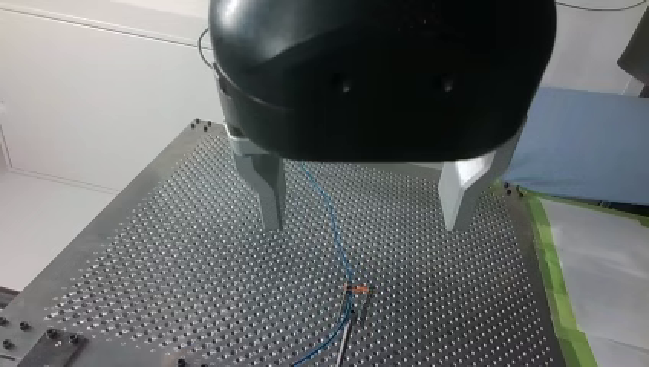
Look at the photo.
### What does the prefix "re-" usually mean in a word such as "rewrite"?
It usually means to do something again.

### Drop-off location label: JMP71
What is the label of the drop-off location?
JMP71

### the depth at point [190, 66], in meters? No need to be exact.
around 1.57 m

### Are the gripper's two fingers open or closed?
Open, spread wide apart

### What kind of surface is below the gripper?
It is a dark, flat plate covered in rows of small holes.

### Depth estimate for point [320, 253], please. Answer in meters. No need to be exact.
around 0.81 m

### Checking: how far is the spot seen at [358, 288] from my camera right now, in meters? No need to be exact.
around 0.74 m

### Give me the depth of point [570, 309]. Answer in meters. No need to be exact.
around 0.79 m

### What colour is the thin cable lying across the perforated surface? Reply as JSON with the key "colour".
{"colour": "blue"}

